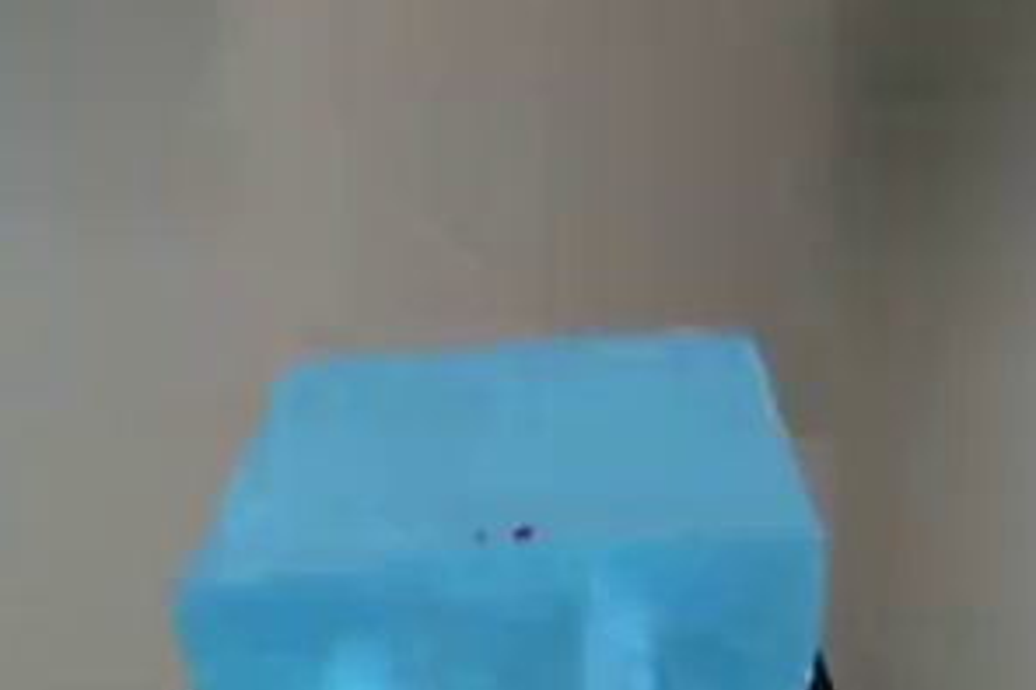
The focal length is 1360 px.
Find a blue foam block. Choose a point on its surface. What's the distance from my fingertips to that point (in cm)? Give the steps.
Where the fingertips would meet: pixel (539, 638), depth ≈ 15.6 cm
Blue foam block: pixel (505, 593), depth ≈ 12.0 cm
Ahead = object depth - fingertip depth = 12.0 - 15.6 = -3.6 cm
Right of the fingertips ≈ -0.1 cm
Down from the fingertips ≈ -1.7 cm
Total distance = sqrt(ahead^2 + right^2 + down^2) = sqrt((-3.6)^2 + (-0.1)^2 + (-1.7)^2) = 4.0 cm
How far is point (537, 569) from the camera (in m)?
0.120
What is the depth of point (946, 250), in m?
0.280
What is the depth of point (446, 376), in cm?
15.1
